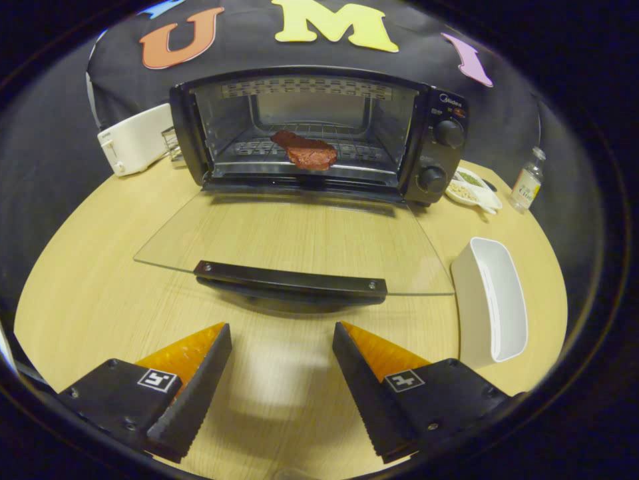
How far off is the surface at (331, 171) from whoever took this picture? No need to be exact. Spell it out. twenty-six centimetres
Guess how far the surface at (394, 115) is from the lens. No need to be exact. Spell it out. twenty-three centimetres
Let me know the depth of the surface at (410, 310). No need to be exact. Spell it out. seventeen centimetres
Please estimate how far the surface at (161, 275) lies from the surface at (385, 341). No need to be exact. Spell it out. twenty-one centimetres
